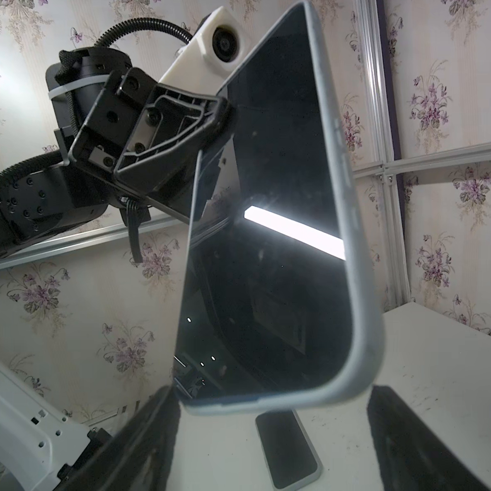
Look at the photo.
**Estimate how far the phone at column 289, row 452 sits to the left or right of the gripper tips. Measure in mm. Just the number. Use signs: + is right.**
+32

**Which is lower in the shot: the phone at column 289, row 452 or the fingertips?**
the phone at column 289, row 452

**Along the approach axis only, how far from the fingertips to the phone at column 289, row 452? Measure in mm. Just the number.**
195

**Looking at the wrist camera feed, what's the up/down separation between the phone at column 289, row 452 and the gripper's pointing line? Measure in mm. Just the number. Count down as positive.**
+400

